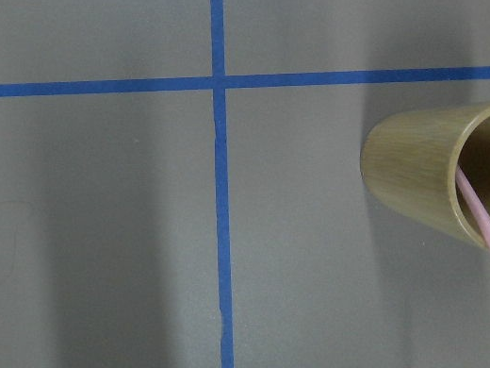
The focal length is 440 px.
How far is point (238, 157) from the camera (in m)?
0.34
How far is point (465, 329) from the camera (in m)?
0.34
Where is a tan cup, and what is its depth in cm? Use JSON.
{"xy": [413, 151], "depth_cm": 25.9}
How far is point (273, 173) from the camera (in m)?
0.34
